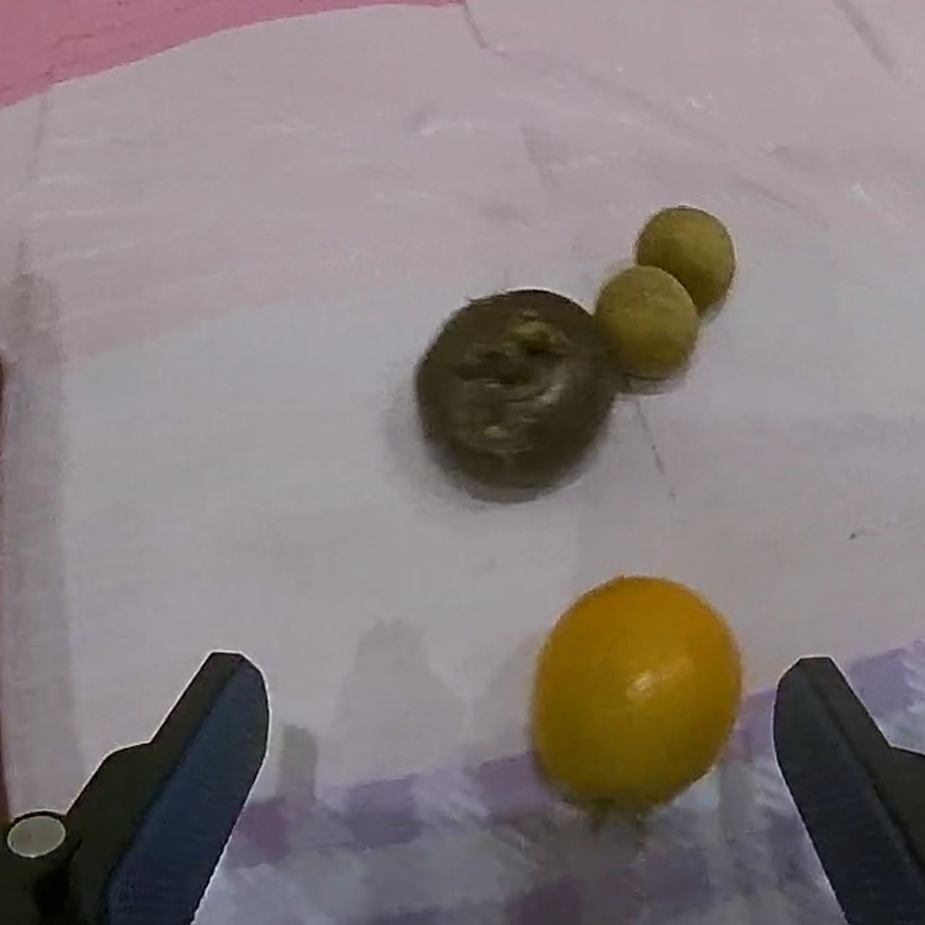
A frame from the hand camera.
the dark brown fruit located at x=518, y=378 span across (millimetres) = 39
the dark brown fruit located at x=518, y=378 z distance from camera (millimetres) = 165
